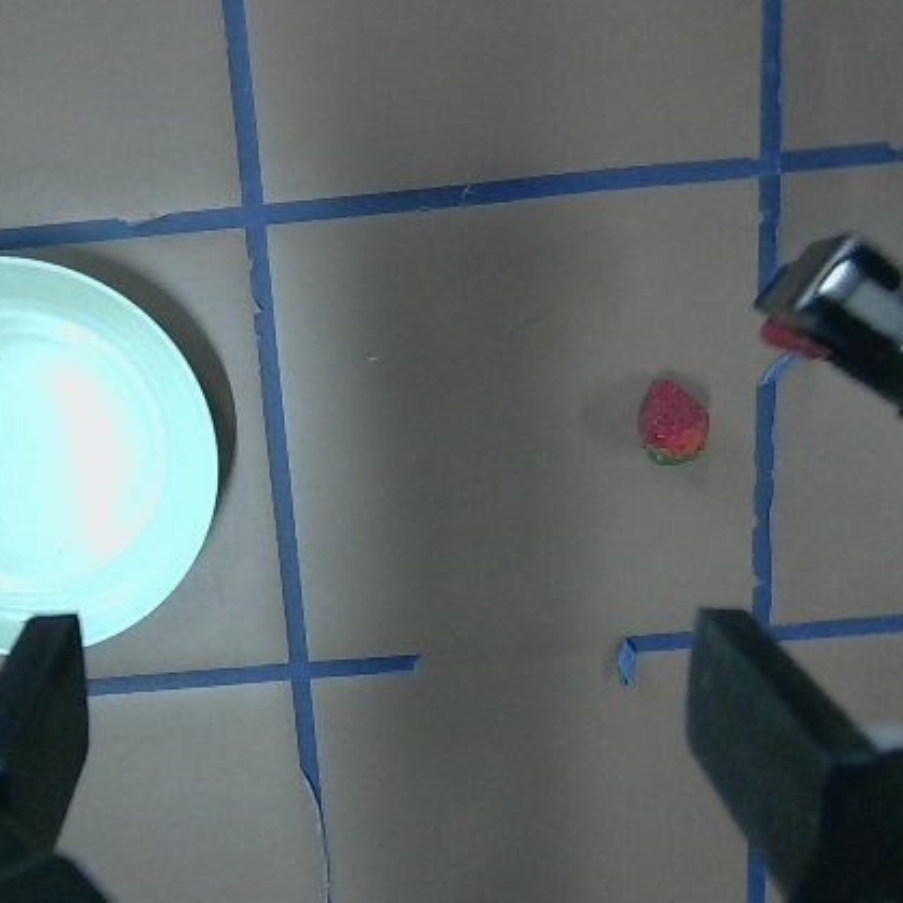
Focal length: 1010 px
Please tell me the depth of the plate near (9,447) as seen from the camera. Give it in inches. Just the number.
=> 19.4
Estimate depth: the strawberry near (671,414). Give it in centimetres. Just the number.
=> 46.7
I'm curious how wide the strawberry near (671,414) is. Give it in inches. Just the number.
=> 1.3
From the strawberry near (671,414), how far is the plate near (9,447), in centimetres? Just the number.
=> 31.6
